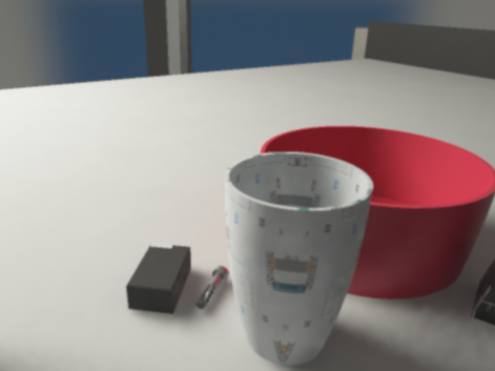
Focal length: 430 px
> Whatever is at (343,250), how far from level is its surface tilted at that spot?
About 87°.
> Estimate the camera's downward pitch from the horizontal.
About 24°.
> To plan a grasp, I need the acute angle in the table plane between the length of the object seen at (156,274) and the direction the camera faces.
About 5°.
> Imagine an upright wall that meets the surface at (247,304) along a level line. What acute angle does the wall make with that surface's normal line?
About 80°.
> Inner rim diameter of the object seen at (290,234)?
About 6.8 cm.
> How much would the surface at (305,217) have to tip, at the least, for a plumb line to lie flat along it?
About 1°.
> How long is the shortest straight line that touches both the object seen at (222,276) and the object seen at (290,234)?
About 2.5 cm.
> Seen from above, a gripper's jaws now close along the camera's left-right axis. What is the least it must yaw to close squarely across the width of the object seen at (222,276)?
About 17°.
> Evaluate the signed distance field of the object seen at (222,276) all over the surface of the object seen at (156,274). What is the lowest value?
About 1.3 cm.
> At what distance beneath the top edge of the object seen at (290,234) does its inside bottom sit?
About 9.5 cm.
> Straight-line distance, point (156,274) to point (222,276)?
About 4.6 cm.
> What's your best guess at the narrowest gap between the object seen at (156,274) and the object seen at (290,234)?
About 4.0 cm.
